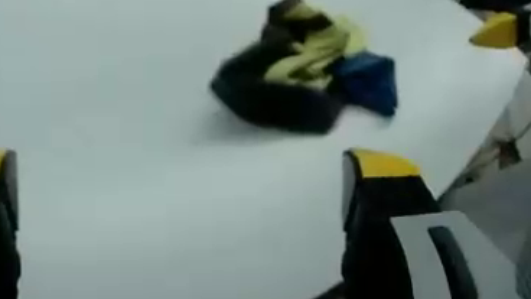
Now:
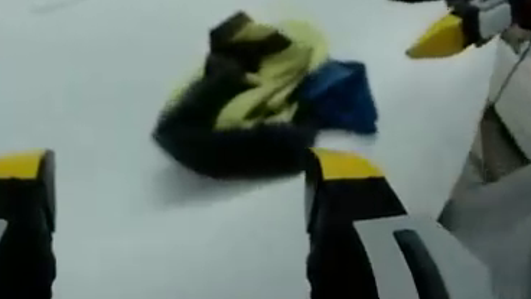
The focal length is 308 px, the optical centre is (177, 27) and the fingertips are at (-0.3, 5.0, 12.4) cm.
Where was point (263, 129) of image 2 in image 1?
[302, 89]
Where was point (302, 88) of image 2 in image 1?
[336, 65]
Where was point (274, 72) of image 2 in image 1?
[316, 46]
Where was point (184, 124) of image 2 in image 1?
[238, 74]
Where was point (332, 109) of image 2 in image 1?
[358, 87]
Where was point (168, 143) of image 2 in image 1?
[223, 89]
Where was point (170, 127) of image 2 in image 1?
[227, 74]
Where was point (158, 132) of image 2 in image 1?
[216, 79]
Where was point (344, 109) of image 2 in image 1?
[368, 89]
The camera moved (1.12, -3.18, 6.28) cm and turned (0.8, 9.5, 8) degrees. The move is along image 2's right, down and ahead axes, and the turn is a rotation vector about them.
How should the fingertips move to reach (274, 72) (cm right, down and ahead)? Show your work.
Match in image 1: (316, 46)
Lens distortion: small
With the camera's turn undone = (316, 46) rotated by (-0.8, -9.5, -8) degrees = (260, 34)
Disparity in y = 34 − 72 = -38 px
Pixels from centre = 34 − 27 = 7 px
Depth = (focal length × move down − pixels from centre × move ahead) / disparity = (308 × (-3.18) − 7 × 6.28) / (-38) = (-979.44 − 43.96) / (-38) = -1023.4 / (-38) = 26.9 cm
Right of the camera ≈ 8.8 cm
Down from the camera ≈ 4.1 cm
From the fingertips = (right, down, depth) − fingertips = (8.8, 4.1, 26.9) − (-0.3, 5.0, 12.4) = (9.1, -0.9, 14.5) cm
Between the fingers? no
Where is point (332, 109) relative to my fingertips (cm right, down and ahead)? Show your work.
Match in image 1: (358, 87)
Lens distortion: too large to triangulate
Estimated depth ≈ 26.0 cm
Right of the camera ≈ 14.8 cm
Down from the camera ≈ 7.7 cm
From the fingertips = (right, down, depth) − fingertips = (14.8, 7.7, 26.0) − (-0.3, 5.0, 12.4) = (15.1, 2.7, 13.6) cm
Between the fingers? no
